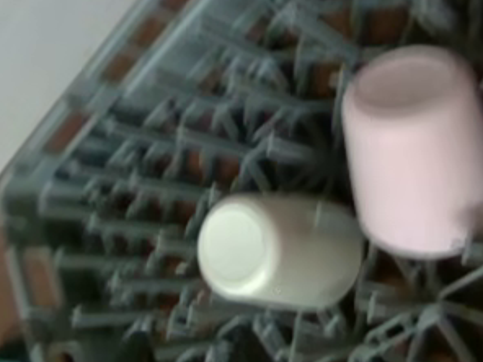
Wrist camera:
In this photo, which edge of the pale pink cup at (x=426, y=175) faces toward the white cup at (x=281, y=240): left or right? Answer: left
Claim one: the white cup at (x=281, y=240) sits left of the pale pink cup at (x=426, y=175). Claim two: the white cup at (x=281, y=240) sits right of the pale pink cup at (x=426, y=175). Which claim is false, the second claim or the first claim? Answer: the second claim
